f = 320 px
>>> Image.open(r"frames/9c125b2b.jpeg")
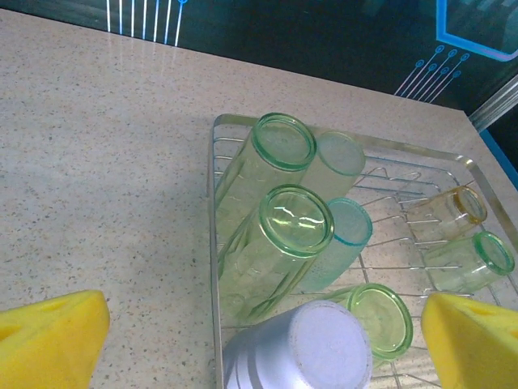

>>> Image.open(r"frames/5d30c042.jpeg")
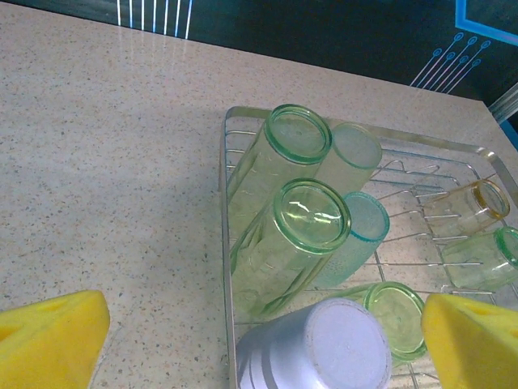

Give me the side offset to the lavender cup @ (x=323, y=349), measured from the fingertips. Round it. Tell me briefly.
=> Just about 4 cm right.
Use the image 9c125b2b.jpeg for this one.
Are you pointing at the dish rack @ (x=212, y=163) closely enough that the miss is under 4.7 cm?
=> Nope
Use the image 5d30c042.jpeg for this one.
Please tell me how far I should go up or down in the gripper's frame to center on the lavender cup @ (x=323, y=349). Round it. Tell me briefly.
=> Should be 9 cm down.
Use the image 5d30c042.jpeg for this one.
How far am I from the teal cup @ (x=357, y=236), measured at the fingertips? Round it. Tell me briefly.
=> It measures 21 cm.
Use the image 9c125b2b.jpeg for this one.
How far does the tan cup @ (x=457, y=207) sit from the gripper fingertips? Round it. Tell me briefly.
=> approx 41 cm
